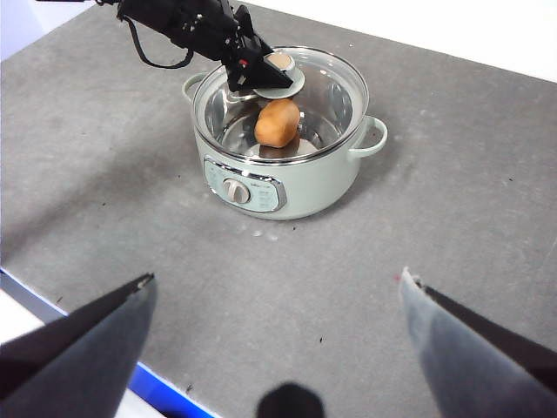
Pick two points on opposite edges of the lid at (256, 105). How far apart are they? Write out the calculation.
Physical size ≈ 24.0 cm
Opposite edges: (193, 105), (366, 105)
Apparent size = 366 − 193 = 173 px
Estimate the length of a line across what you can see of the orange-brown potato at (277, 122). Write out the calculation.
Physical size ≈ 5.9 cm
Opposite edges: (258, 117), (297, 127)
Apparent size = √((297 − 258)² + (127 − 117)²) = 40 px
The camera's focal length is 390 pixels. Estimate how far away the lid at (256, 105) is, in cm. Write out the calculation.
Distance from the camera = focal length × physical size ÷ apparent size = 390 × 24.0 ÷ 173 = 54.1 cm
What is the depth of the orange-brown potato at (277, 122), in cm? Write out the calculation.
Distance from the camera = focal length × physical size ÷ apparent size = 390 × 5.9 ÷ 40 = 57.5 cm
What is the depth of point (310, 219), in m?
0.58
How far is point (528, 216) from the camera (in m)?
0.57
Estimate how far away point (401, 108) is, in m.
0.71
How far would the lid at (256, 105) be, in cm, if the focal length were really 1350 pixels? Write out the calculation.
Distance from the camera = focal length × physical size ÷ apparent size = 1350 × 24.0 ÷ 173 = 187.3 cm
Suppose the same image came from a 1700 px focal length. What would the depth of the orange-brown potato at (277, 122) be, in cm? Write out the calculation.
Distance from the camera = focal length × physical size ÷ apparent size = 1700 × 5.9 ÷ 40 = 250.8 cm
